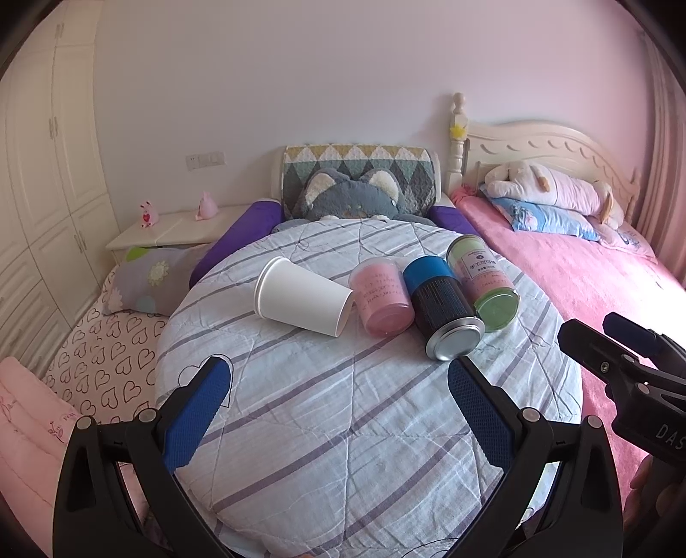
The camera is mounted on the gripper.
[request] Which side of the white paper cup at [291, 295] is the midpoint between the heart motif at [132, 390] and the white paper cup at [291, 295], right or left?
[reply] left
[request] With a barrier placed midway between the heart motif and the pink cup at [377, 283], which side of it in the image, left or right, would the arm reach to grab the pink cup at [377, 283]?
[reply] right
[request] Is `depth(the white paper cup at [291, 295]) - depth(the heart motif)` negative or positive?
[reply] negative
[request] Would the heart motif take up less of the picture if it were relocated to the pink cup at [377, 283]'s position?
[reply] no
